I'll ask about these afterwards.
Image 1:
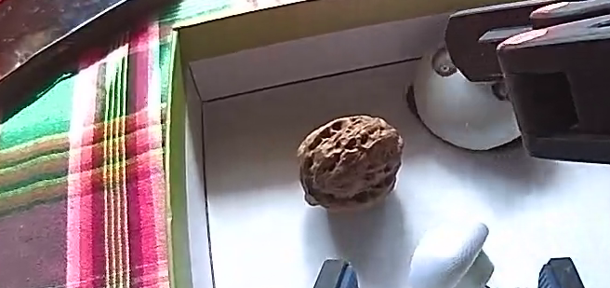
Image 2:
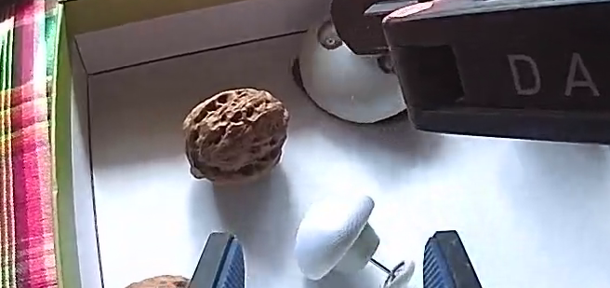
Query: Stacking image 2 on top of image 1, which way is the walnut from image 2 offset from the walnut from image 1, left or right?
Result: left
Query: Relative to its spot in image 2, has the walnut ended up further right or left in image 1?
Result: right
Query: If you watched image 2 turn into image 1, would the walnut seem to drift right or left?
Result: right
